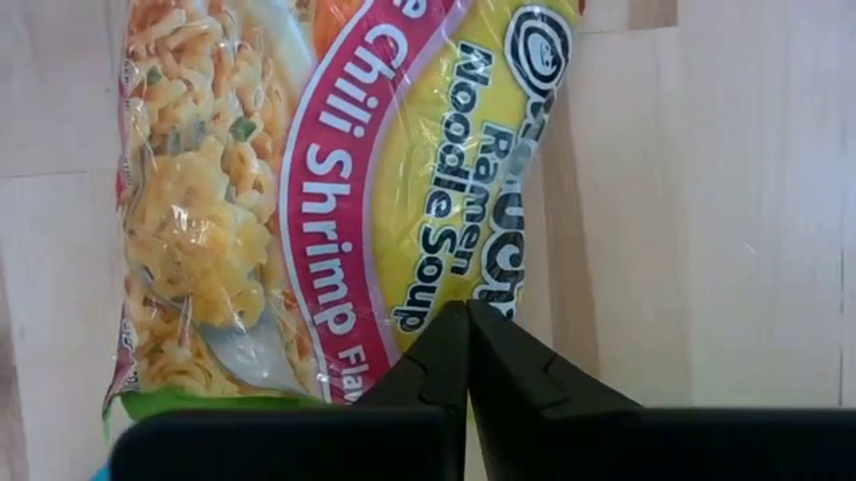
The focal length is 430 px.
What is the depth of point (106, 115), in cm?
13.6
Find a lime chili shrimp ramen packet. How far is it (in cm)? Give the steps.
Location: (335, 119)
Opposite edges: (119, 209), (522, 209)
Apparent size = 522 - 119 = 403 px
Physical size ≈ 9.6 cm
Depth = focal length * physical size / apparent size = 430 * 9.6 / 403 = 10.2 cm
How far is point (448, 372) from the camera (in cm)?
6.8
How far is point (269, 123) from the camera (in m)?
0.097
